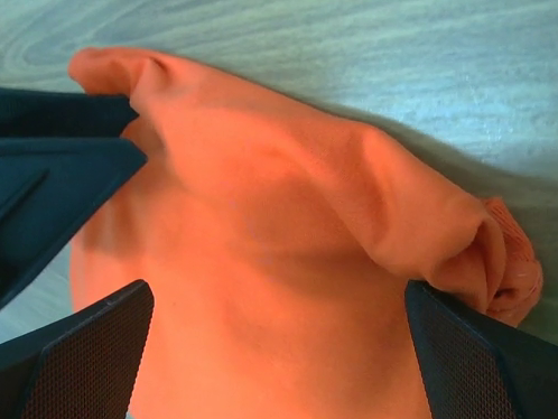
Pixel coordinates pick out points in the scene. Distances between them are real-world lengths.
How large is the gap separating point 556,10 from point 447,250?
67mm

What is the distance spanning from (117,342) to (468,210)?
3.95 inches

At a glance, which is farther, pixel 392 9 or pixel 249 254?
pixel 249 254

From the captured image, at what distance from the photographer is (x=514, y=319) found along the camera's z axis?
0.415 feet

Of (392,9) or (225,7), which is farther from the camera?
(225,7)

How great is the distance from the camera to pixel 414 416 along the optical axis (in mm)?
143

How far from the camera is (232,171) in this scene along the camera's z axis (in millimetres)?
169

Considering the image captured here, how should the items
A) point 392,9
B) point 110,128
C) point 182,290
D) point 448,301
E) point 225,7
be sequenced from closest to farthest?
point 448,301 → point 392,9 → point 225,7 → point 182,290 → point 110,128

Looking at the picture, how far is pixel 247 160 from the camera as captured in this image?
16.3 centimetres

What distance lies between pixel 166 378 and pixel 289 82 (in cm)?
16.1

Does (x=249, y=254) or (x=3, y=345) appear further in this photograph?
(x=249, y=254)

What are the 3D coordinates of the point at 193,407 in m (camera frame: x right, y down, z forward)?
(-0.043, 0.099, 0.217)

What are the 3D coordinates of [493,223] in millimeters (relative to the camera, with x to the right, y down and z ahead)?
(56, 4, 112)

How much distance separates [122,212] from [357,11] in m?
0.154

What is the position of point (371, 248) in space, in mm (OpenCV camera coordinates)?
(28, 12, 133)

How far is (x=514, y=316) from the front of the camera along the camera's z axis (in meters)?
0.126

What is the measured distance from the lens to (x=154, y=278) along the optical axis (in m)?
0.225

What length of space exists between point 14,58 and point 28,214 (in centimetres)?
25.1

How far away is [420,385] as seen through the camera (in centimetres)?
14.2

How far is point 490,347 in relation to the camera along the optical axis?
0.274 ft

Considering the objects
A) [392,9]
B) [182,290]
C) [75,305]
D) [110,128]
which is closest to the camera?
[392,9]

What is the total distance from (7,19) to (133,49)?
19.9cm

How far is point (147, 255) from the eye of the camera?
0.226m
